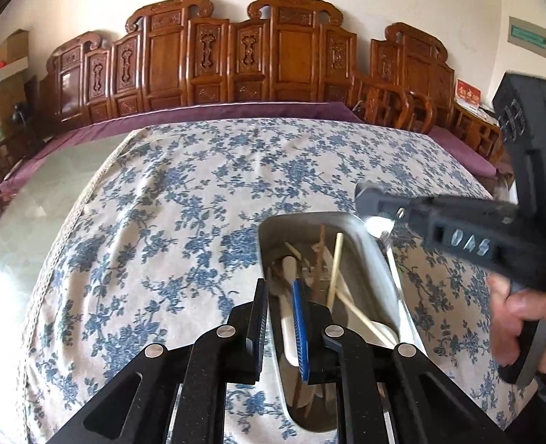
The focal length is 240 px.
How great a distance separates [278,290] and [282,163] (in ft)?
0.91

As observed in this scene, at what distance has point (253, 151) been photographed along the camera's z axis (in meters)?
0.47

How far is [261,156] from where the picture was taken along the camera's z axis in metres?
0.46

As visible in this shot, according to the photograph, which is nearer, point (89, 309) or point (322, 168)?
point (89, 309)

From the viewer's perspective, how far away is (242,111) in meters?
1.00

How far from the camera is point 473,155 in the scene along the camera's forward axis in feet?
2.95

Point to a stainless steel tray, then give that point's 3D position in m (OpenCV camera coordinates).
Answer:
[373,273], at (0.108, 0.056, 0.235)

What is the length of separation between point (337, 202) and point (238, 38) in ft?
3.77

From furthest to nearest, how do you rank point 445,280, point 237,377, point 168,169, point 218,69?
point 218,69, point 168,169, point 445,280, point 237,377

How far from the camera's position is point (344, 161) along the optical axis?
1.521ft

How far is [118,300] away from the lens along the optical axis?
220mm

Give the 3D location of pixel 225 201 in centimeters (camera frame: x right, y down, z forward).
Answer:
(-7.2, -3.1, 35.1)

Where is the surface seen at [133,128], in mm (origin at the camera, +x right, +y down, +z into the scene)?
(-653, -438, 897)

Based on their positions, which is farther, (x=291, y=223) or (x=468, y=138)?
(x=468, y=138)

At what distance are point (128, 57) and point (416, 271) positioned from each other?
156.9 centimetres

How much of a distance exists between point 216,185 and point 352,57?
4.011 feet

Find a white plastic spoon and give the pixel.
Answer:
(290, 312)

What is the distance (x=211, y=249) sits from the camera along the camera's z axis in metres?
0.28

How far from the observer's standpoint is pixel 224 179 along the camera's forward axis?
394 mm
